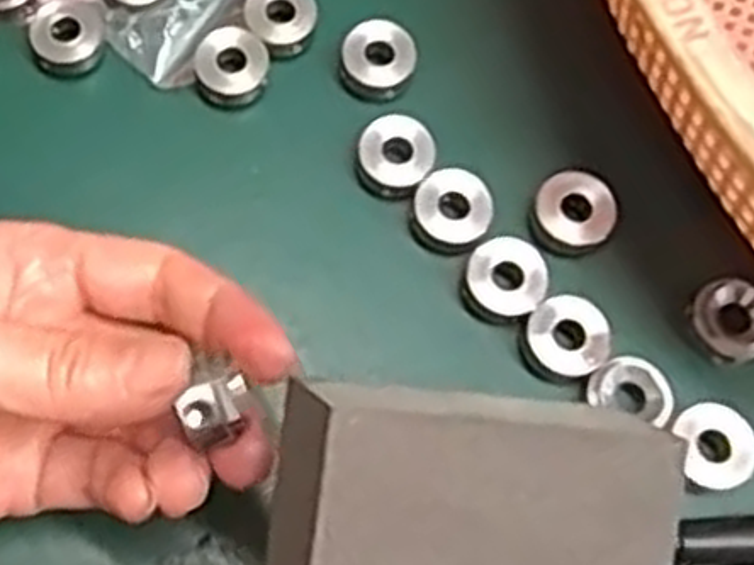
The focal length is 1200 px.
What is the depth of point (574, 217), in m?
0.296
